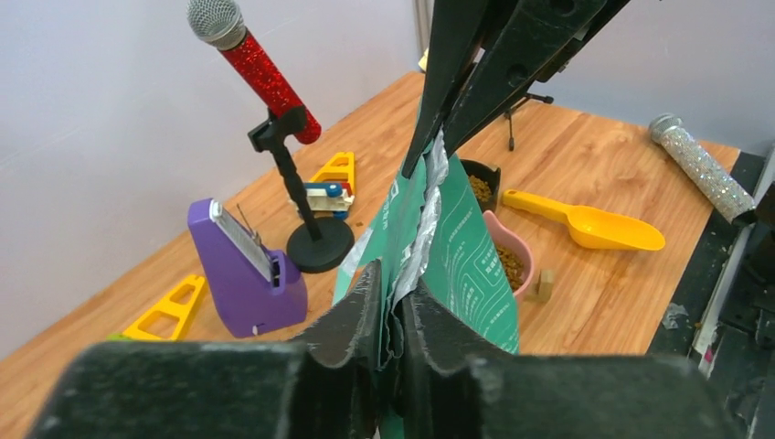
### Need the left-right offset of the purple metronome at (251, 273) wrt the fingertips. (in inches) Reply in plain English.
Probably 6.8 inches left.

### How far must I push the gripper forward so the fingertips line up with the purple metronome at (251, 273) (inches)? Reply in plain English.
Roughly 6.8 inches ahead of the tips.

